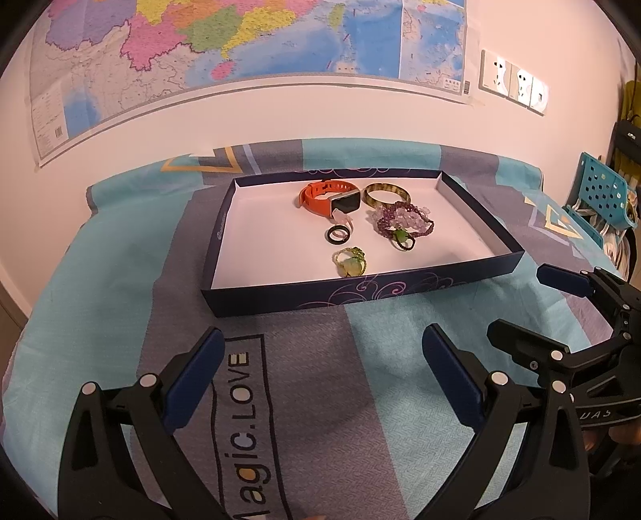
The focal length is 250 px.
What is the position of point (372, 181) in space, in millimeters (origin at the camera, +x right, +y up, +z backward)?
(67, 104, -318)

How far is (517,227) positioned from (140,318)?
468 millimetres

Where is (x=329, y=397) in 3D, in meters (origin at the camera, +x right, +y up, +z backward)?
(0.004, -0.086, -0.135)

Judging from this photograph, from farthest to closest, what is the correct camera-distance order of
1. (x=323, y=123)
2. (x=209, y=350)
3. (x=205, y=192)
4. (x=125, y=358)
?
(x=323, y=123)
(x=205, y=192)
(x=125, y=358)
(x=209, y=350)

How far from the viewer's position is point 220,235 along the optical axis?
8.40 inches

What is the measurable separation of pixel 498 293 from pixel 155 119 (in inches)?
20.67

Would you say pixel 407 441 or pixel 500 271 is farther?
pixel 500 271

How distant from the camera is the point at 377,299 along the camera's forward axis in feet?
0.62

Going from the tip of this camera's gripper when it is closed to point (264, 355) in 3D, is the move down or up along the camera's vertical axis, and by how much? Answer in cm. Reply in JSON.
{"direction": "down", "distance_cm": 3.1}

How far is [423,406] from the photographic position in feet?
0.41

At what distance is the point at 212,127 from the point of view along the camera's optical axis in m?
0.33

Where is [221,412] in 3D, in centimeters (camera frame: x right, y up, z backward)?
(-6.3, -9.6, -12.2)

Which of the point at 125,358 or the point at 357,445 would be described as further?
the point at 125,358

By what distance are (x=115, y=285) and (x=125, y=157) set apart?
28.0 centimetres

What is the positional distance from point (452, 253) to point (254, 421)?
0.23 metres

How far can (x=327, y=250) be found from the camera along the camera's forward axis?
23.1 cm

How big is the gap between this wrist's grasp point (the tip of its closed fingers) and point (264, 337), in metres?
0.06

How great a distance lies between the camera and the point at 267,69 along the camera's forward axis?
0.28 m

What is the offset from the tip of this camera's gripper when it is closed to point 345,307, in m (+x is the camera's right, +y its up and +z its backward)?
(0.018, -0.003, -0.056)

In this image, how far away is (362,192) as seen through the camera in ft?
1.03

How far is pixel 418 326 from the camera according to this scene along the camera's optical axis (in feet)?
0.56

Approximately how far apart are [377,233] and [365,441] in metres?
0.20

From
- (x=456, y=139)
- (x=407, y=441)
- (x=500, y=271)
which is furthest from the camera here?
(x=456, y=139)

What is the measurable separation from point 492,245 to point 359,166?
0.24 meters

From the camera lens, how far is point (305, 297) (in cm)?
17.2

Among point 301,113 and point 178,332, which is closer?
point 178,332

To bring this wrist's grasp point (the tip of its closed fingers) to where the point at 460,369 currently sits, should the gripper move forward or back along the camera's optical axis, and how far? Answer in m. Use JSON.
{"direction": "back", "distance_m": 0.058}
